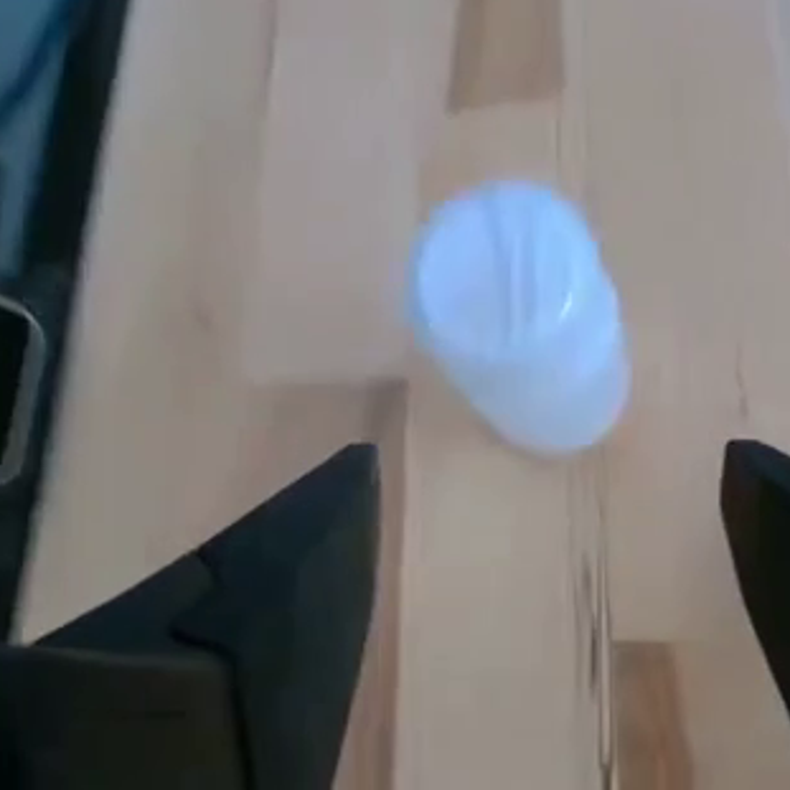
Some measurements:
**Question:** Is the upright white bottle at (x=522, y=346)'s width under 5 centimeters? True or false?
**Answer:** True.

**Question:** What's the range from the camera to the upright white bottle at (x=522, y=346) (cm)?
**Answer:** 12.2 centimeters.

